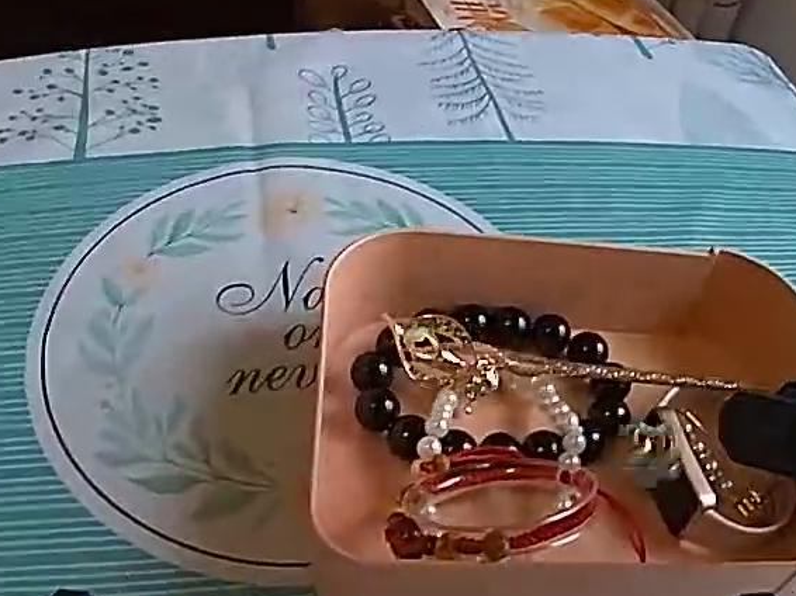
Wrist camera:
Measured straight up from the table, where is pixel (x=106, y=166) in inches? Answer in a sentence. Pixel (x=106, y=166) is 0.0 inches above the table.
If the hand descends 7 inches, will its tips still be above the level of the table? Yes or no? No.
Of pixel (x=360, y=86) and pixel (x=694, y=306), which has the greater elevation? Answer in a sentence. The one that's higher is pixel (x=694, y=306).
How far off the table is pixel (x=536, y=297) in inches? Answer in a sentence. Measured up from the table, pixel (x=536, y=297) is at 0.8 inches.
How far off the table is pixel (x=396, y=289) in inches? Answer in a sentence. Relative to the table, the height of pixel (x=396, y=289) is 0.9 inches.
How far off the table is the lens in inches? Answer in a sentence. The lens's height over the table is 9.8 inches.
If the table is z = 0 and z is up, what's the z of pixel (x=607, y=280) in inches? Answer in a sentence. Measured up from the table, pixel (x=607, y=280) is at 1.2 inches.
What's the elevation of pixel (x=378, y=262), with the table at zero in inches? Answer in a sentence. Pixel (x=378, y=262) is 1.4 inches above the table.
